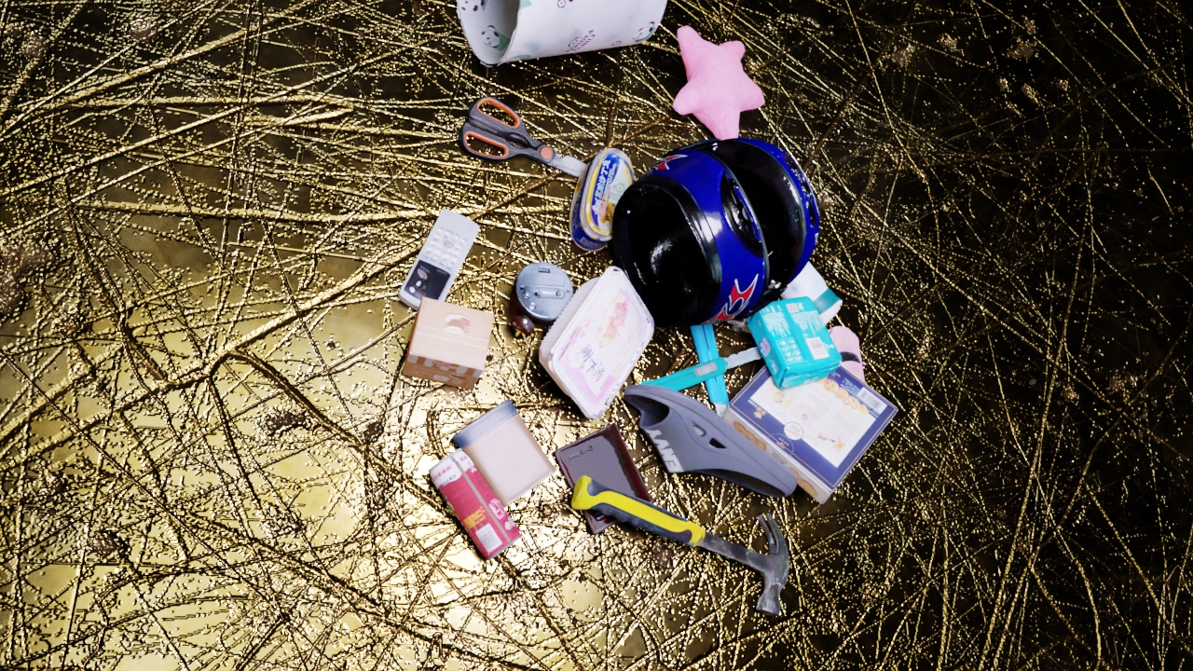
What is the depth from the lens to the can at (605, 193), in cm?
123.3
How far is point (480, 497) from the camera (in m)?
1.024
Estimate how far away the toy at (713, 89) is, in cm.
135.5
